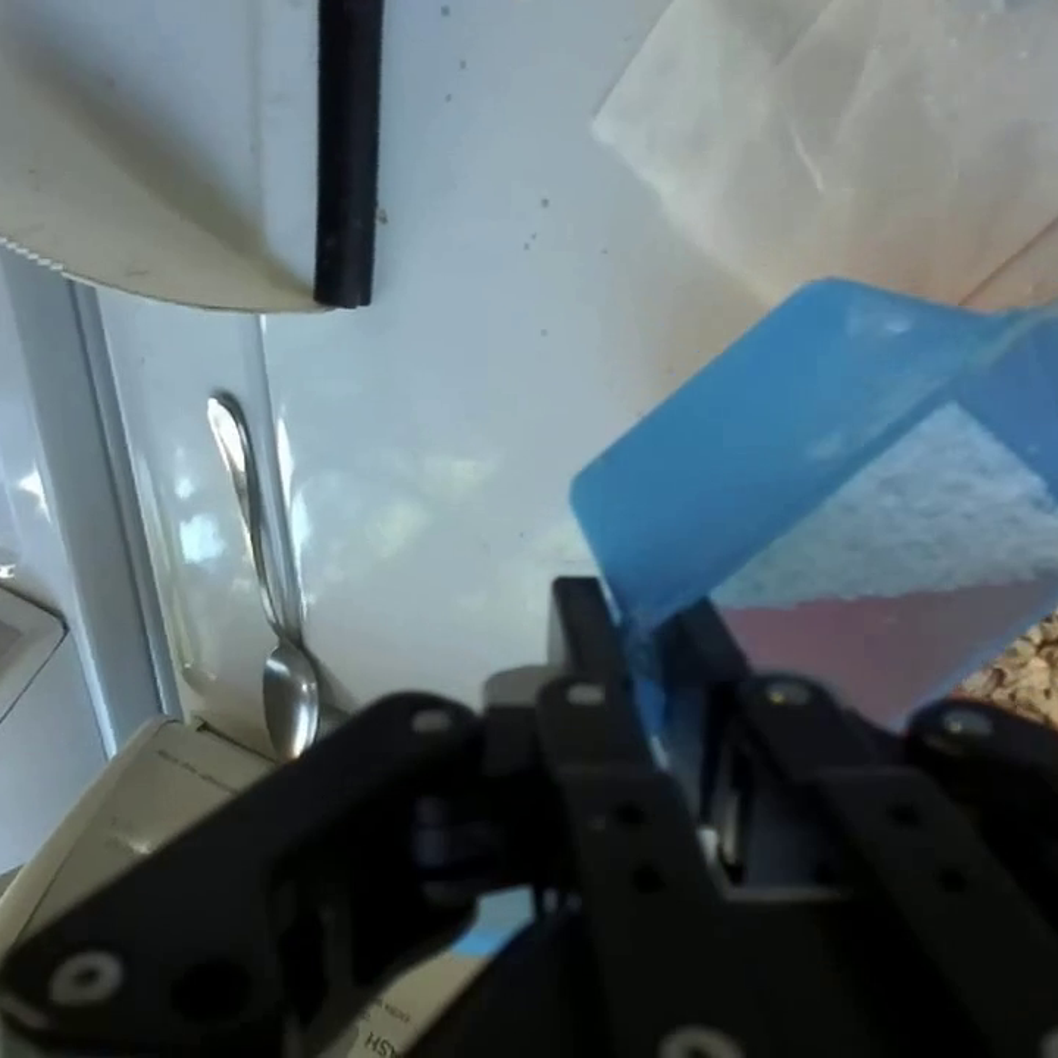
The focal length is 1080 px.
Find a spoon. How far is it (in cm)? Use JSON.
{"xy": [290, 678], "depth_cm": 45.5}
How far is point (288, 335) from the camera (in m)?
0.38
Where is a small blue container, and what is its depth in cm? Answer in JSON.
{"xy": [864, 487], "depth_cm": 15.1}
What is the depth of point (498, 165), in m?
0.30
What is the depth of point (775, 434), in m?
0.16
